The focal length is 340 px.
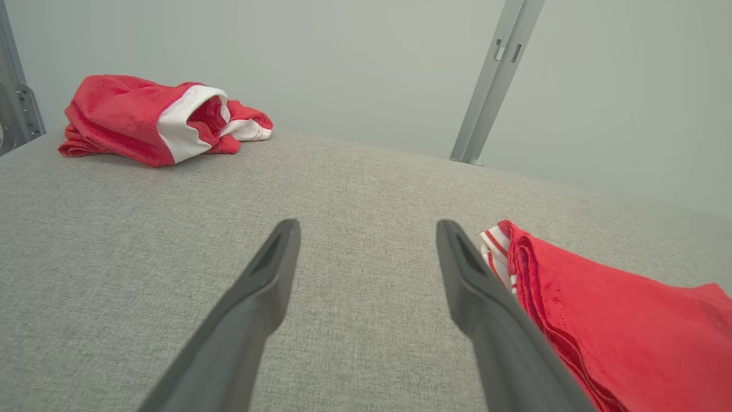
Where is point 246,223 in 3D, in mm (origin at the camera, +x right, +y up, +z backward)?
(-92, -13, -262)

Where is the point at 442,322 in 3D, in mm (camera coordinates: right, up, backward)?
(50, -76, -223)

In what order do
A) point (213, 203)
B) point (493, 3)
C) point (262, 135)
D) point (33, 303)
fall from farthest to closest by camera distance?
point (493, 3) → point (262, 135) → point (213, 203) → point (33, 303)

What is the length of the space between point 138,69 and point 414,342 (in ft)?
2.333

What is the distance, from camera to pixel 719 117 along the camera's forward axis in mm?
640

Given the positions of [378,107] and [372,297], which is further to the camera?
[378,107]

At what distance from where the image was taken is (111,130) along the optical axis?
0.284 metres

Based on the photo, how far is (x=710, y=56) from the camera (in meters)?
0.584

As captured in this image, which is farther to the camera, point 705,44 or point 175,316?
point 705,44

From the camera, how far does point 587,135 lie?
673mm

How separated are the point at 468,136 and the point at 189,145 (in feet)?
1.738

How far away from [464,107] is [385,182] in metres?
0.380

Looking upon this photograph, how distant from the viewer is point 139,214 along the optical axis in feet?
0.815

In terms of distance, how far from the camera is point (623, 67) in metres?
0.605

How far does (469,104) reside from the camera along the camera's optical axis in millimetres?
649

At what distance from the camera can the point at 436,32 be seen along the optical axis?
586mm

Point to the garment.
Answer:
[644,362]

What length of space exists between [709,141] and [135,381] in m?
0.975
